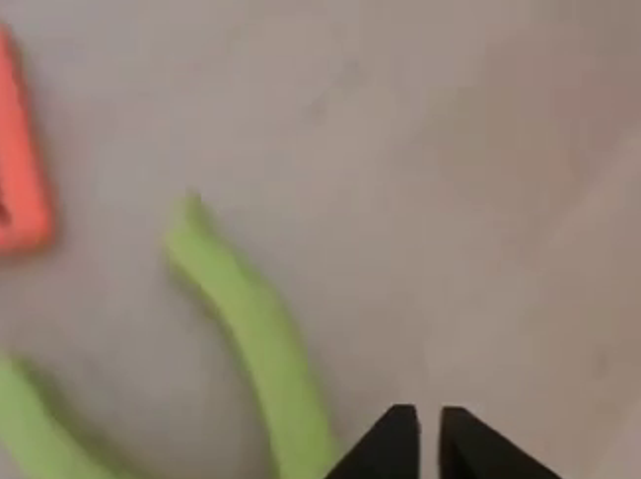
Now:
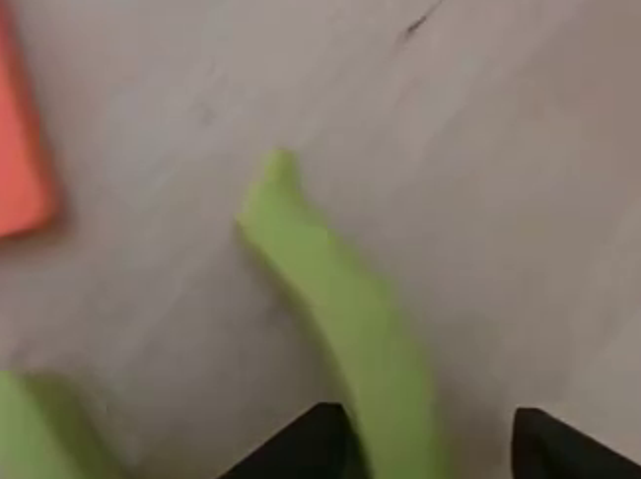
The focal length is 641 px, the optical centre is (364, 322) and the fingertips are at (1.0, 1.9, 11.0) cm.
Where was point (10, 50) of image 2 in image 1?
[33, 121]
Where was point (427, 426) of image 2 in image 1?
[308, 389]
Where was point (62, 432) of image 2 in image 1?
[51, 408]
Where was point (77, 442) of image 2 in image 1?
[63, 416]
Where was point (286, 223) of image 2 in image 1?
[202, 248]
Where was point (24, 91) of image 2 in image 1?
[39, 148]
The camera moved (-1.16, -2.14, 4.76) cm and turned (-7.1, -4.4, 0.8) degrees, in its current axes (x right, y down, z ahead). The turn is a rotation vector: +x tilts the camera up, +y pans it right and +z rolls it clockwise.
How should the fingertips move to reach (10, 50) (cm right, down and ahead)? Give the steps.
Same point in image 1: (33, 121)
Lens distortion: small
With the camera's turn undone = (33, 121) rotated by (7.1, 4.4, -0.8) degrees = (76, 44)
Parallax in x = 76 − 10 = 66 px
Pixels from centre = 76 − 364 = -288 px
Depth = (focal length × move right − pixels from centre × move ahead) / parallax = (641 × (-1.16) − (-288) × 4.76) / 66 = (-743.56 − (-1370.88)) / 66 = 627.32 / 66 = 9.5 cm
Right of the camera = (x − centre x) × depth / focal length = (10 − 364) × 9.5 / 641 = -5.2 cm
Down from the camera = (y − centre y) × depth / focal length = (50 − 322) × 9.5 / 641 = -4.0 cm
From the fingertips = (right, down, depth) − fingertips = (-5.2, -4.0, 9.5) − (1.0, 1.9, 11.0) = (-6.2, -5.9, -1.5) cm
Between the fingers? no
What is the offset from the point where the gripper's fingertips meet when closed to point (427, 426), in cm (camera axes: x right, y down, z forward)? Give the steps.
Same point in image 1: (308, 389)
Lens distortion: small
With the camera's turn undone = (308, 389) rotated by (7.1, 4.4, -0.8) degrees = (358, 310)
Parallax in y = 310 − 426 = -116 px
Pixels from centre = 310 − 322 = -12 px
Depth = (focal length × move down − pixels from centre × move ahead) / parallax = (641 × (-2.14) − (-12) × 4.76) / (-116) = (-1371.74 − (-57.12)) / (-116) = -1314.62 / (-116) = 11.3 cm
Right of the camera = (x − centre x) × depth / focal length = (427 − 364) × 11.3 / 641 = 1.1 cm
Down from the camera = (y − centre y) × depth / focal length = (426 − 322) × 11.3 / 641 = 1.8 cm
From the fingertips = (right, down, depth) − fingertips = (1.1, 1.8, 11.3) − (1.0, 1.9, 11.0) = (0.1, -0.1, 0.3) cm
Between the fingers? yes
